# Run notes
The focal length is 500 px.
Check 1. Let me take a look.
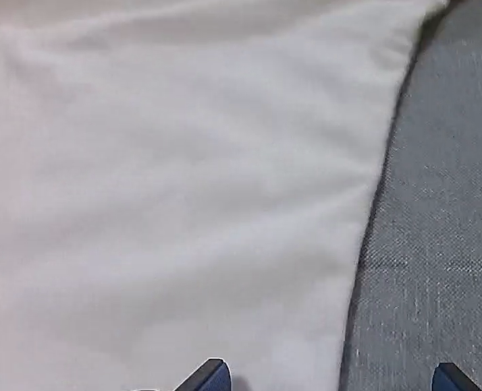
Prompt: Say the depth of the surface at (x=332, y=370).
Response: 16cm

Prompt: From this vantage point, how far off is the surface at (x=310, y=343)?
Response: 17cm

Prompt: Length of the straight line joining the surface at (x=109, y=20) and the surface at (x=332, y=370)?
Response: 26cm

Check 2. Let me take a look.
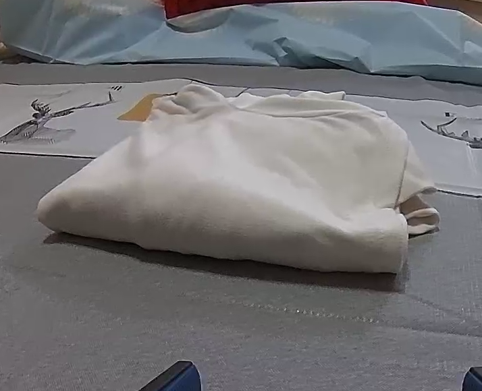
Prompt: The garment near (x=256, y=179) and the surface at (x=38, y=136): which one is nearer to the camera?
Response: the garment near (x=256, y=179)

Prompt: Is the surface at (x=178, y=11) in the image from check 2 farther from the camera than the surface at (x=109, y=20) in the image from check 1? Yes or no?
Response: yes

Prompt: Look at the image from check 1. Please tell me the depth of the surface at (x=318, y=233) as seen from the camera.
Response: 19cm

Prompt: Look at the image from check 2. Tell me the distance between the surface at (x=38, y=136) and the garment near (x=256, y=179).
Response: 39cm

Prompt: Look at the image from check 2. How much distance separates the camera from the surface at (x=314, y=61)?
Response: 91cm

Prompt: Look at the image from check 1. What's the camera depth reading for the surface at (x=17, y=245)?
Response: 24cm

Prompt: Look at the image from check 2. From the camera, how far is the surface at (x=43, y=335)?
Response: 29cm

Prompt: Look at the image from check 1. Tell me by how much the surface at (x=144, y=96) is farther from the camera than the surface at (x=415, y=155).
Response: 6cm

